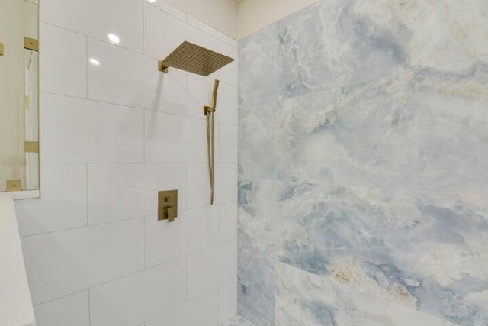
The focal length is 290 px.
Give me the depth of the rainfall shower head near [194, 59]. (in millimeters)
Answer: Around 1322 millimeters.
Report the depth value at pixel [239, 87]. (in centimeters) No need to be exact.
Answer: Around 180 centimeters.
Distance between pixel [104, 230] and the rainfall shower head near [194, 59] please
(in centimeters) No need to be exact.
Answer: Around 85 centimeters.
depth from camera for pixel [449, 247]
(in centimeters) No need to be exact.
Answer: Around 109 centimeters.
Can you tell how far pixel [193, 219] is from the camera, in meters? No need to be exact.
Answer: Around 1.56 meters.
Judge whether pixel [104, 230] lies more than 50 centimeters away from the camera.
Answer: Yes.
